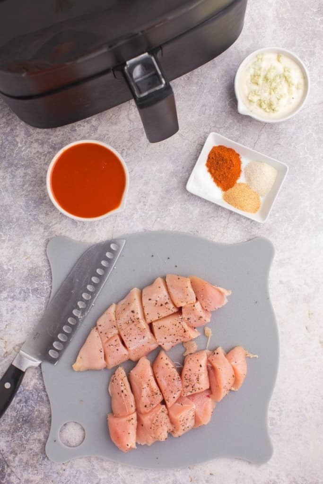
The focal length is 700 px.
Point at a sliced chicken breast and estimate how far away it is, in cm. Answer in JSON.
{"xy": [167, 378], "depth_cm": 80.7}
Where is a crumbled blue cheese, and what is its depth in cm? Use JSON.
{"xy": [273, 84], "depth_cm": 78.5}
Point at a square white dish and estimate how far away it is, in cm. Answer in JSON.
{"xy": [216, 194], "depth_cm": 81.4}
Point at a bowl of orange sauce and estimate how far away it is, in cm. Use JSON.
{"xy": [88, 180], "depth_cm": 77.5}
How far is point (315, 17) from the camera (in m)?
0.834
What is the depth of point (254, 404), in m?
0.826
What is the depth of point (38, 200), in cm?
82.4
